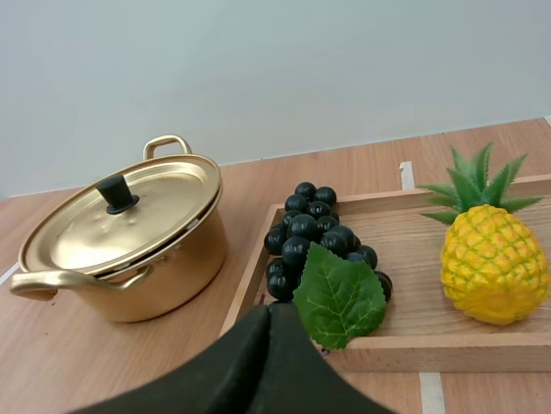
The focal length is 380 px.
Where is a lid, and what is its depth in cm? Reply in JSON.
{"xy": [114, 223], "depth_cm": 30.2}
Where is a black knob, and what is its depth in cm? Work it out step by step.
Position in the image: (114, 189)
Edge pixels: (109, 177), (125, 209)
Span in pixels = sqrt((125 - 109)^2 + (209 - 177)^2) = 36 px
True span: about 2.9 cm
Distance from the camera = focal length * true span / span in pixels = 380 * 2.9 / 36 = 30.6 cm
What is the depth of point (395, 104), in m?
0.445
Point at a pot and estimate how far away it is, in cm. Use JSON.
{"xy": [135, 242], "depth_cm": 27.7}
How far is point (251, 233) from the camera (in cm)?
38.1
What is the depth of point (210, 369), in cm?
7.1
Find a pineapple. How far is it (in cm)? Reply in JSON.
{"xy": [495, 278], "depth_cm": 19.4}
